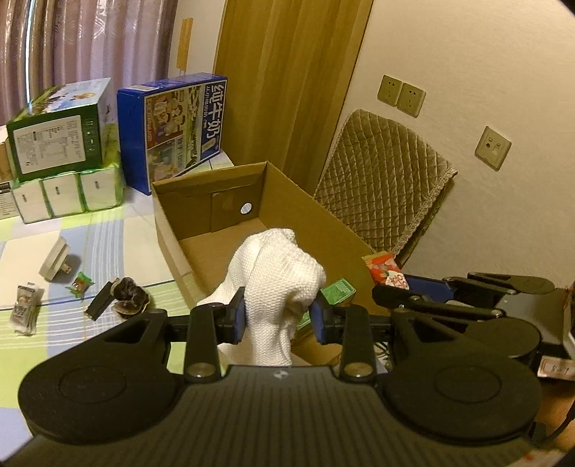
<question>Tell me the distance from the camera to point (343, 140). Measure in cm.</question>
<answer>86.9</answer>
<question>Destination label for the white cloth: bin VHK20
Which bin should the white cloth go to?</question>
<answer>The white cloth should go to bin VHK20.</answer>
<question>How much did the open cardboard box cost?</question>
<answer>The photo doesn't show what the open cardboard box cost, so I can't tell.</answer>
<question>depth from camera for the bunched white knitted cloth at (275, 283)
Measure in cm.</question>
<answer>13.1</answer>
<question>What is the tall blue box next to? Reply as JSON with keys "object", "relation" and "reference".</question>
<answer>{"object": "tall blue box", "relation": "next to", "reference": "stack of green and white boxes"}</answer>
<question>What's the depth of point (334, 155) in this frame in cm?</question>
<answer>91.6</answer>
<question>Point (150, 147) closer than 36 cm to the lens? (yes/no)</question>
<answer>no</answer>
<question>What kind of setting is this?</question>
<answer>Indoors, in a room</answer>
